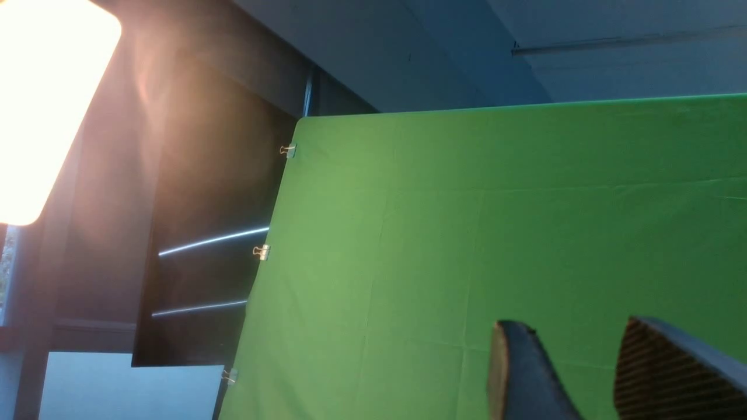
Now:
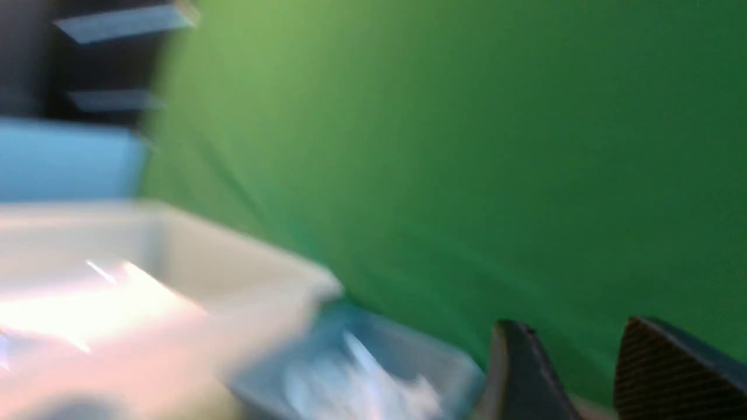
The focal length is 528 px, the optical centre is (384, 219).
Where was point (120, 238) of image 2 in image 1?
out of view
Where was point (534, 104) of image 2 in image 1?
[595, 355]
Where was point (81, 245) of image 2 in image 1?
out of view
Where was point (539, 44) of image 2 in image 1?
[590, 299]
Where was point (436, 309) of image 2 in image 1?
out of view
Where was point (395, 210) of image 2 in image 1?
out of view
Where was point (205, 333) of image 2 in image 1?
out of view
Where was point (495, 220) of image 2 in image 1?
out of view
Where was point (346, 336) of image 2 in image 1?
out of view
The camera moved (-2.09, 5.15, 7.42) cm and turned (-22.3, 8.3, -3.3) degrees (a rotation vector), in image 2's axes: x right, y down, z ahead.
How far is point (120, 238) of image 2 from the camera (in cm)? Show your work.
Match in image 1: out of view, so can't triangulate
Depth by eye ≈ 83.4 cm
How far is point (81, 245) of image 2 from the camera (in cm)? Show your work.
Match in image 1: out of view, so can't triangulate
Depth by eye ≈ 78.2 cm
